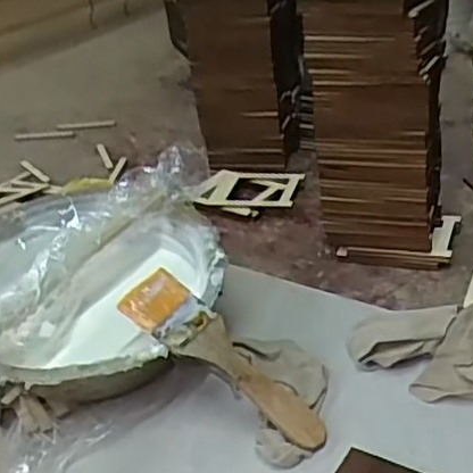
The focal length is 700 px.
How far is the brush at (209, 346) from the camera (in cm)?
44.3
